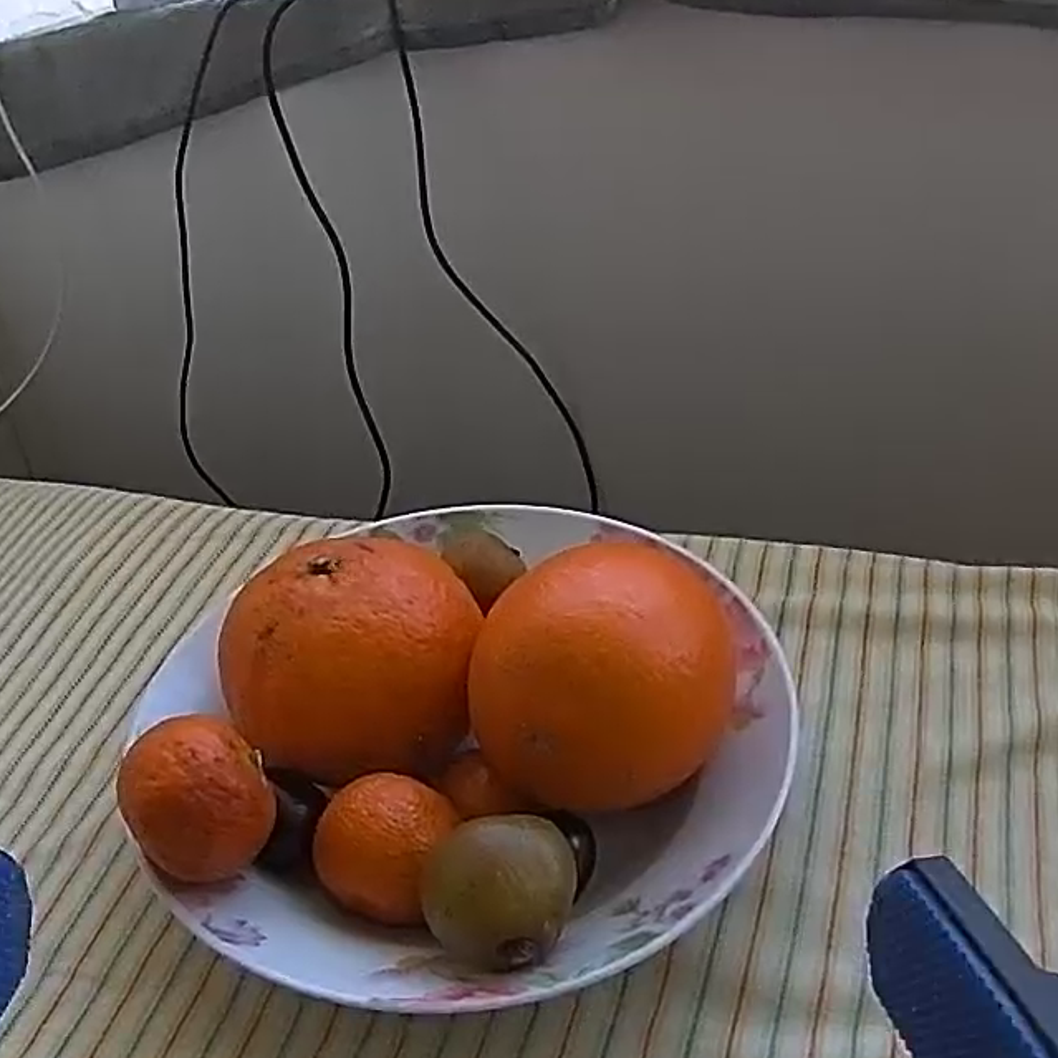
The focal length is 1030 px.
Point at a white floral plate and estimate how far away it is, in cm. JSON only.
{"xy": [669, 865], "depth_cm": 22.8}
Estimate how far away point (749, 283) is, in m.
0.449
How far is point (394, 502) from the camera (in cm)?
58.7
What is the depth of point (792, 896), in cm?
23.8
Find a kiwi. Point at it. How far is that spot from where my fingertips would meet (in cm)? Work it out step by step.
Where the fingertips would meet: at (449, 850), depth ≈ 12.9 cm
Kiwi: at (495, 894), depth ≈ 20.1 cm
Ahead = object depth - fingertip depth = 20.1 - 12.9 = 7.2 cm
Right of the fingertips ≈ 1.0 cm
Down from the fingertips ≈ 3.0 cm
Distance = sqrt(ahead^2 + right^2 + down^2) = sqrt(7.2^2 + 1.0^2 + 3.0^2) = 7.9 cm
